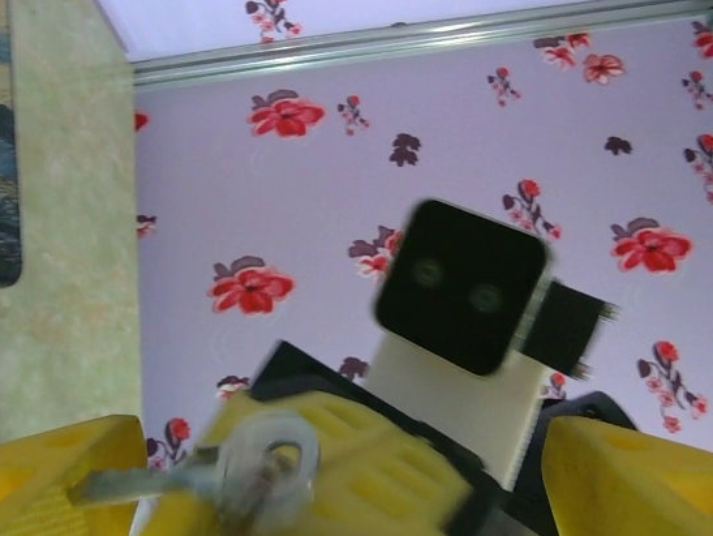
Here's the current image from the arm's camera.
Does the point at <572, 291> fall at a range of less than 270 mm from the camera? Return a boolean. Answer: true
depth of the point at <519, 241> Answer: 140 mm
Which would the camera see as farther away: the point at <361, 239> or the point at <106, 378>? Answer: the point at <361, 239>
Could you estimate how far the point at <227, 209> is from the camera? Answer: 751 mm
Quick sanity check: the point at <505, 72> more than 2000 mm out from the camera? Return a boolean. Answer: false
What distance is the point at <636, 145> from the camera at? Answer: 797 mm
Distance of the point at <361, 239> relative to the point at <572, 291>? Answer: 612 mm
